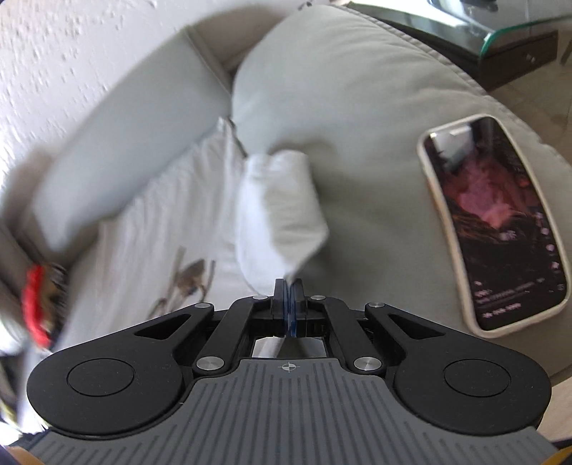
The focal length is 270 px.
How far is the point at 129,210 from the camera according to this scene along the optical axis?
0.563m

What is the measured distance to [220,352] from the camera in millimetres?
63

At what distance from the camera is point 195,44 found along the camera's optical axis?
0.420 metres

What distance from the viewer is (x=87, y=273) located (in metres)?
0.564

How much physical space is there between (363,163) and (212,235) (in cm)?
25.1

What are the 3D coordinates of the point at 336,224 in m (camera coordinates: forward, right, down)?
(0.237, 0.040, -0.005)

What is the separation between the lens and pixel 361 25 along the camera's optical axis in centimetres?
32.7

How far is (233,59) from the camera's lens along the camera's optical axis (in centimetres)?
53.0

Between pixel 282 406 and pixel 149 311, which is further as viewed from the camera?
pixel 149 311

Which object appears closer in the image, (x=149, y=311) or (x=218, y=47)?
(x=149, y=311)

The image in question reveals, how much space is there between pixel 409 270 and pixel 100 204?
69.2 cm

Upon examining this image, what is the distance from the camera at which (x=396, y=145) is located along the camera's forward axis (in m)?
0.221

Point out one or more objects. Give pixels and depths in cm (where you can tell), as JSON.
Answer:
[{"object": "cushion", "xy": [358, 107], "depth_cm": 26.5}, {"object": "phone", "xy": [493, 222]}]

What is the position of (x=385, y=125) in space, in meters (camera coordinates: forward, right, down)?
(0.236, 0.092, -0.103)

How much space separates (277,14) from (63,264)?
96.6 centimetres

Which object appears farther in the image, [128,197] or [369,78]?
[128,197]

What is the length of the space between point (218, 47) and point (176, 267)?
509 mm

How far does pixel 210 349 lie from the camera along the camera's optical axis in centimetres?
6.4
